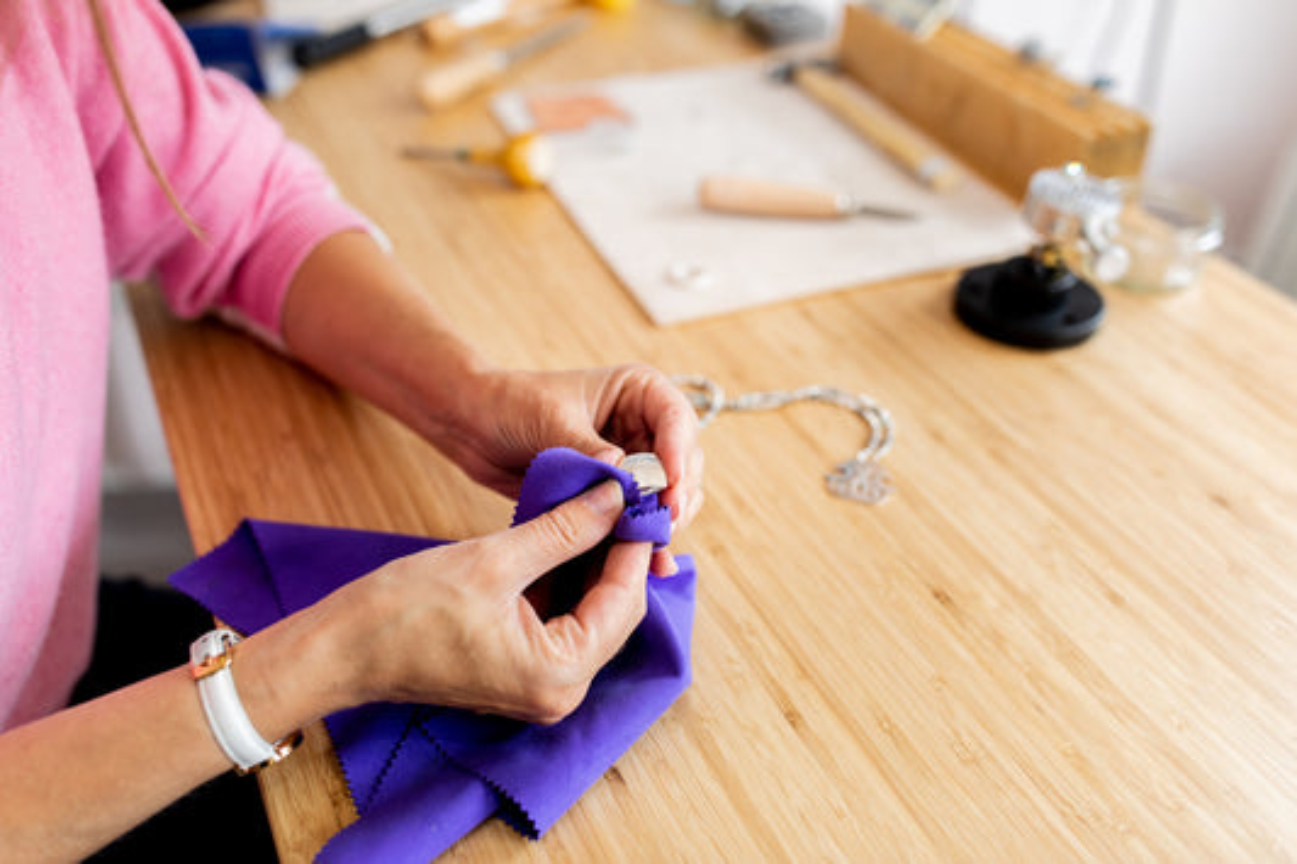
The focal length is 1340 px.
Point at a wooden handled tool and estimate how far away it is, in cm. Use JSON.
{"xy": [784, 200], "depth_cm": 94.5}
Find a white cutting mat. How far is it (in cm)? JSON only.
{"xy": [767, 147], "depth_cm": 104.3}
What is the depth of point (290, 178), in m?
0.838
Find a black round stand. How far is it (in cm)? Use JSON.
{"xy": [1028, 303], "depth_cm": 84.6}
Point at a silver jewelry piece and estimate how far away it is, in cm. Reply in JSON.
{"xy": [843, 475], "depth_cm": 75.5}
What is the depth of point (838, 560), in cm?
70.9
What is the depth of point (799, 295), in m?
0.882
